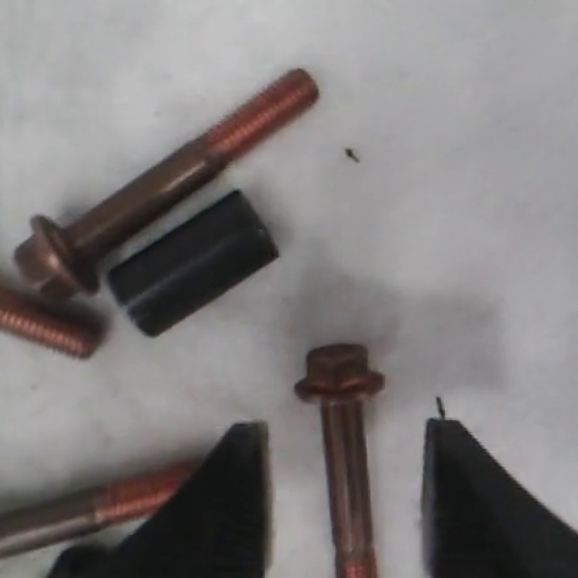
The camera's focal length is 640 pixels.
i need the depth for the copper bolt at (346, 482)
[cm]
The copper bolt at (346, 482) has a depth from the camera of 14 cm.

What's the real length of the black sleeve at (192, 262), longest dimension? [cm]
Based on the photo, the length of the black sleeve at (192, 262) is estimated at 3 cm.

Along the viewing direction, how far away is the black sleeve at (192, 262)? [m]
Measured from the camera, the black sleeve at (192, 262) is 0.13 m away.

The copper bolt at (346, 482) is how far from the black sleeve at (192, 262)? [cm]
The straight-line distance between the black sleeve at (192, 262) and the copper bolt at (346, 482) is 6 cm.

